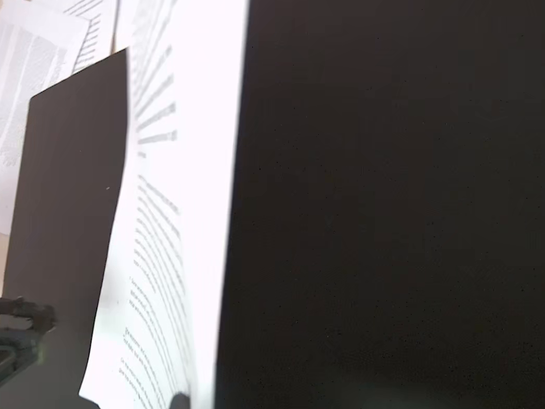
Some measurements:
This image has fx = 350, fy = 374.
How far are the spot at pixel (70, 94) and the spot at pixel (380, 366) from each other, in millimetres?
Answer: 318 millimetres.
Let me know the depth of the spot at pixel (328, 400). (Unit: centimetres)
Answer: 15.4 centimetres.
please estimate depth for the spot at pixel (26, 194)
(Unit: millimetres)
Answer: 315 millimetres.
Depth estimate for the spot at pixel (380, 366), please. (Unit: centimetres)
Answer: 14.8 centimetres.
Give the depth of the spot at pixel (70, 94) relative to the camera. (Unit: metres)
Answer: 0.300 metres.
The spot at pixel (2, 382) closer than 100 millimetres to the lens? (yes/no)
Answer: No.
